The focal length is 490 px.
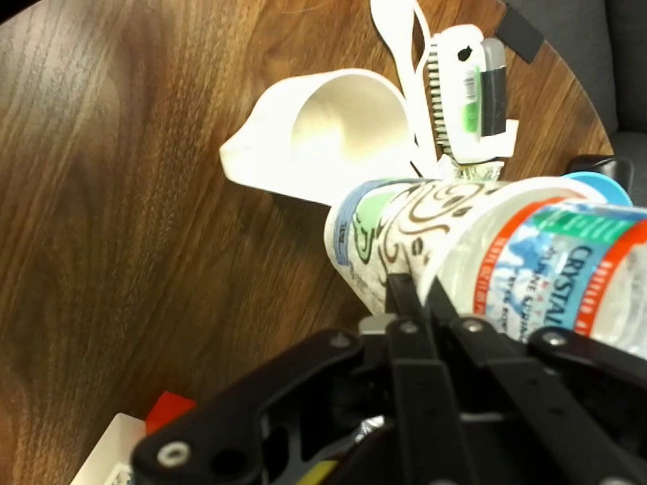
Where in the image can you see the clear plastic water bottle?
(565, 269)

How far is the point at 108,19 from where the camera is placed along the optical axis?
315 millimetres

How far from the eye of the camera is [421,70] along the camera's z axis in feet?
1.320

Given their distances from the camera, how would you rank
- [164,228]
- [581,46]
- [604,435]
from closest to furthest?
[604,435], [164,228], [581,46]

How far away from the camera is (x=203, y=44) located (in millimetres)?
339

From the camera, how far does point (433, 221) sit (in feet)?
0.563

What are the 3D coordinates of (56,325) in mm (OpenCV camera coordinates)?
(-190, 59, 353)

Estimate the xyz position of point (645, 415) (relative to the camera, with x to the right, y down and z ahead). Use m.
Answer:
(0.067, 0.036, 0.102)

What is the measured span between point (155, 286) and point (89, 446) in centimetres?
13.6

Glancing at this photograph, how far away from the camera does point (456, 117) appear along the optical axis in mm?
399

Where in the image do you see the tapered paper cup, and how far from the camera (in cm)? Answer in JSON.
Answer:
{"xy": [394, 229], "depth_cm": 19.0}

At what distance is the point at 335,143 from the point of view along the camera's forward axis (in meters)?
0.390

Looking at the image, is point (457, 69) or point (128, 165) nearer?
point (128, 165)

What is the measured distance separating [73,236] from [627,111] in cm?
155.1

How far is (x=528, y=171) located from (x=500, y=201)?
1.175ft

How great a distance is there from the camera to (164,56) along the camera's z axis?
1.090 ft

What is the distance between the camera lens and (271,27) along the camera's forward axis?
1.158 feet

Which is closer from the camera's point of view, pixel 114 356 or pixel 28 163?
pixel 28 163

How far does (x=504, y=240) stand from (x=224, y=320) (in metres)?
0.292

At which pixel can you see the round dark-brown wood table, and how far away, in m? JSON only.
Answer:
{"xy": [93, 236], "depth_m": 0.346}
